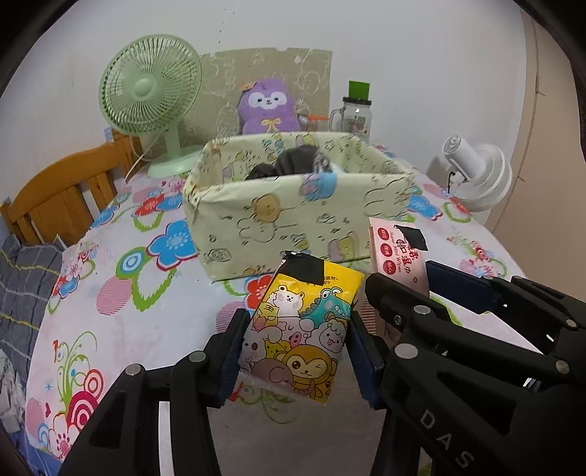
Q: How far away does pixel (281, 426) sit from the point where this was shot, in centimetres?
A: 11.9 centimeters
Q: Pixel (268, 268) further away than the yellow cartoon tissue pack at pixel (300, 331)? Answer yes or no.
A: yes
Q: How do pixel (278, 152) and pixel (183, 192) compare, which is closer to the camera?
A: pixel (183, 192)
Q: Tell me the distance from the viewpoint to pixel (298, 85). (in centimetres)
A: 48.6 centimeters
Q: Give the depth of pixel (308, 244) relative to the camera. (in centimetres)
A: 19.4 centimeters
